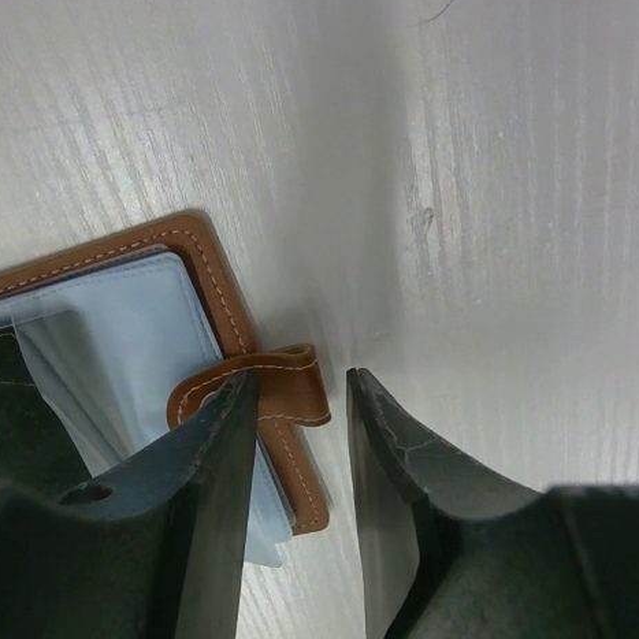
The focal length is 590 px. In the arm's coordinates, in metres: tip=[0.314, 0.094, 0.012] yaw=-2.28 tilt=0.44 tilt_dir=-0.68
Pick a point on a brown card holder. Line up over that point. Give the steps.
Brown card holder: at (293, 400)
Going straight down, the gripper lands at: (298, 379)
Error right in the image ≈ -0.001 m
Error up in the image ≈ -0.006 m
Image right, in the arm's axes = (cos(yaw), sin(yaw)) = (cos(-2.28), sin(-2.28)) = (-0.651, -0.759)
Image up, in the arm's axes = (-sin(yaw), cos(yaw)) = (0.759, -0.651)
Move = error right × image right + error up × image up = -0.001 × (-0.651, -0.759) + (-0.006) × (0.759, -0.651) = (-0.004, 0.005) m
Goal = tip + move = (0.314, 0.094) + (-0.004, 0.005) = (0.310, 0.099) m
Distance to move = √((-0.004)² + 0.005²) = 0.006 m
Lined up to begin with (within 0.02 m)? 0.006 < 0.02, so yes
